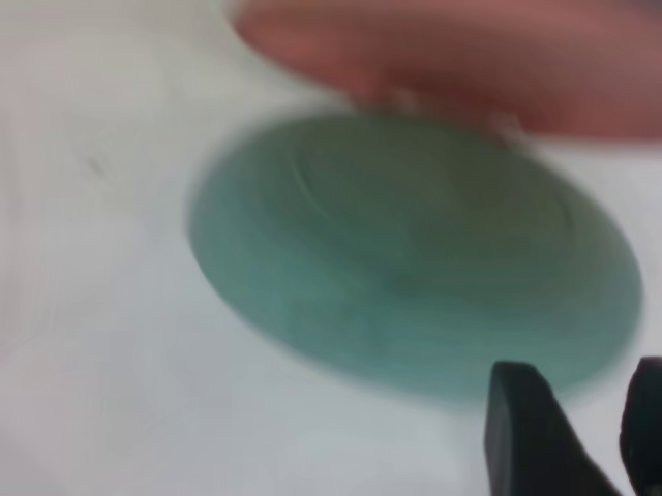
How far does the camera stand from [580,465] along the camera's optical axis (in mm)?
90

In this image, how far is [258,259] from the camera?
38.7cm

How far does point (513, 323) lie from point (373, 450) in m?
0.120

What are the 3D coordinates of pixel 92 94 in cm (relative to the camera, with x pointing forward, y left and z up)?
(37.7, 13.8, 9.5)

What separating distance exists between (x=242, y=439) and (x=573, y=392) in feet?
0.690

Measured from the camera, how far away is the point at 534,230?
37.8cm

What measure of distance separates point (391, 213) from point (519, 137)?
0.279 ft

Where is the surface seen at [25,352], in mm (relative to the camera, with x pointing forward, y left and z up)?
(401, 189, -63)

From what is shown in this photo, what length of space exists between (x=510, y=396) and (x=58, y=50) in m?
0.356

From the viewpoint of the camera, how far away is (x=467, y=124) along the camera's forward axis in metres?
0.366

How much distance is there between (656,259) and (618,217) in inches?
1.38

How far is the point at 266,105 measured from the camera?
0.374 meters

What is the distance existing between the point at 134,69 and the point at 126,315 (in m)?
0.150

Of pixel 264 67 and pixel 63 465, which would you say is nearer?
pixel 264 67

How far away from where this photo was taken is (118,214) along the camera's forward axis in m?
0.386

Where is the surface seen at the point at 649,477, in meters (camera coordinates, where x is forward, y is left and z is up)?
(0.118, -0.060, -0.042)

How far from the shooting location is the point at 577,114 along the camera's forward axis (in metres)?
0.327

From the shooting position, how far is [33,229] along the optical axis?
0.389 m

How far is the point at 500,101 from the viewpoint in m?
0.342
